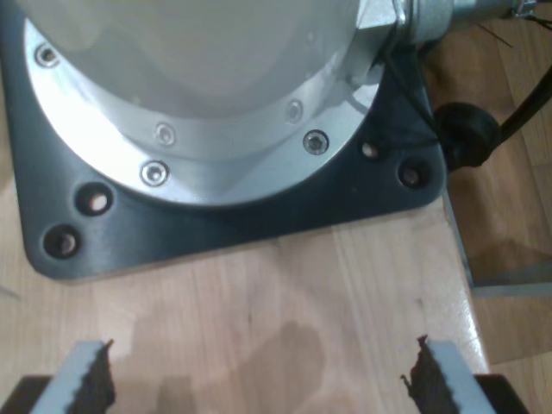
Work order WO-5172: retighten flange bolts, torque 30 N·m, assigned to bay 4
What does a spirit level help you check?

Whether a surface is level or plumb.

How far from the camera would you say the spot at column 245, row 97 is (inches)? A rough figure will do.

5

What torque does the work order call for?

The work order calls for a torque of 30 N·m.

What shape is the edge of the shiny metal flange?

Round, like a circle.

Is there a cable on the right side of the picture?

Yes, a black one.

Need depth of the dark square mounting plate at column 259, row 208 from the camera. Measure in inches. A rough figure will do.

7

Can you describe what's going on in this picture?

A round, light-coloured metal base is bolted onto a dark plate that sits on a pale wooden surface. A black cable runs off to the right, and the tips of a gripper poke in at the bottom corners.

Depth of the spot at column 471, row 39 from the viewer (inches)? A rough figure will do.

39

